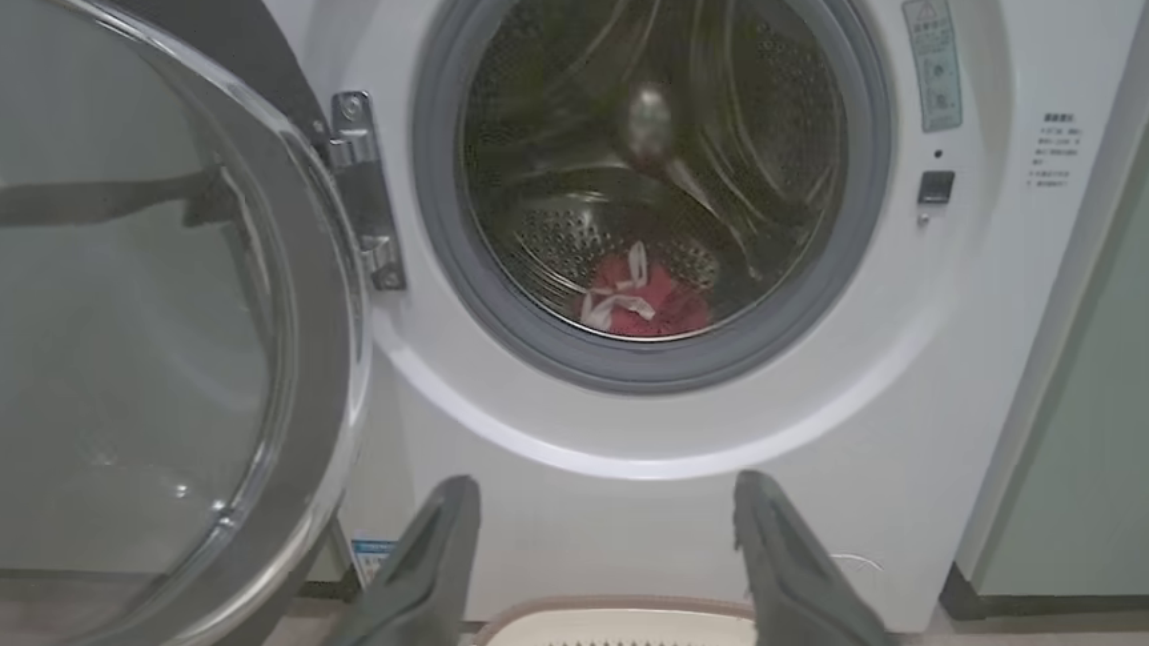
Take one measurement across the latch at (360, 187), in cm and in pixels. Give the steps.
Real size ~ 13.9 cm
Endpoints: (341, 92), (381, 289)
Size in pixels = sqrt((381 - 341)**2 + (289 - 92)**2) = 201 px
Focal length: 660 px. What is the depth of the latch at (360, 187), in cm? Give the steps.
Distance from the camera = focal length * real size / size in pixels = 660 * 13.9 / 201 = 45.6 cm
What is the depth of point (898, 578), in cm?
64.7
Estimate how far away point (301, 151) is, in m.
0.298
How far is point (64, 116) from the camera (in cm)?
25.5
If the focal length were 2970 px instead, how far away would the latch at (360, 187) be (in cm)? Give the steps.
Distance from the camera = focal length * real size / size in pixels = 2970 * 13.9 / 201 = 205.4 cm
